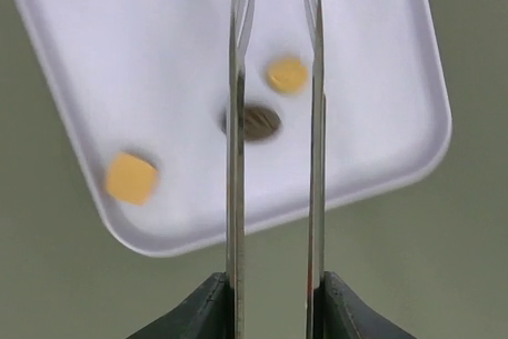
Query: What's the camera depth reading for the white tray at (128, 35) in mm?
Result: 251 millimetres
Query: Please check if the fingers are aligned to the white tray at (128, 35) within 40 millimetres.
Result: no
